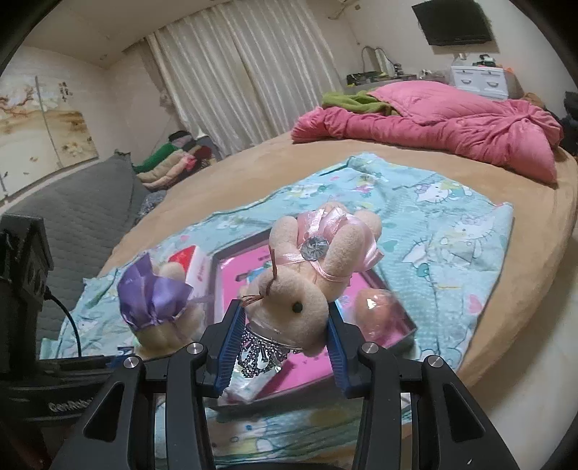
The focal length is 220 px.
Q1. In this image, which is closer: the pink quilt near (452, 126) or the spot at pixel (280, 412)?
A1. The spot at pixel (280, 412).

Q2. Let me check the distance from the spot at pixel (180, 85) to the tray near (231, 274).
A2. 2867 millimeters.

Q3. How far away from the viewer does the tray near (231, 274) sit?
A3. 393 millimeters.

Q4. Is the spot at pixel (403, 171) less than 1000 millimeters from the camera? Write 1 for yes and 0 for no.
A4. 1

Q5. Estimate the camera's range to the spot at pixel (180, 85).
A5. 1997 millimeters.

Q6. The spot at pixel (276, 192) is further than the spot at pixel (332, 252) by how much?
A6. 542 millimeters.

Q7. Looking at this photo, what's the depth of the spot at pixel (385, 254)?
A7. 299 millimeters.

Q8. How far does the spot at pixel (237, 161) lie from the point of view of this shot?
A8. 1363 millimeters.

